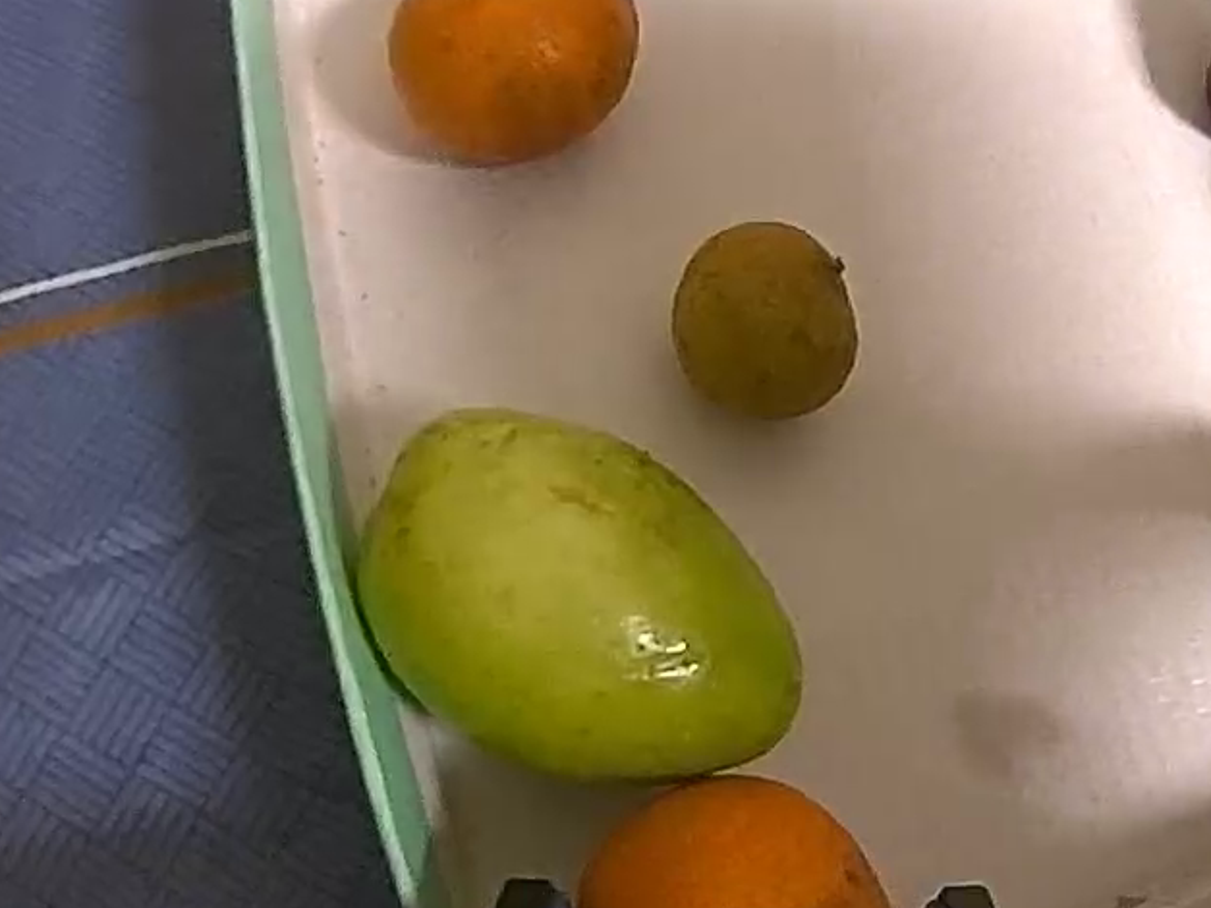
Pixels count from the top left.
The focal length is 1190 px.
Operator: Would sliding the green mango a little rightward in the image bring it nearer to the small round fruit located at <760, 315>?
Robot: yes
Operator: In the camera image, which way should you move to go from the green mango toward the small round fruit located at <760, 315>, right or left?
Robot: right
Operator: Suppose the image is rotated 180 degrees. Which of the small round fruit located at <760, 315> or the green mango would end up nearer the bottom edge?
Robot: the small round fruit
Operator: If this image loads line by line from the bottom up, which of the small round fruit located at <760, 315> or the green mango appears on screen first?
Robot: the green mango
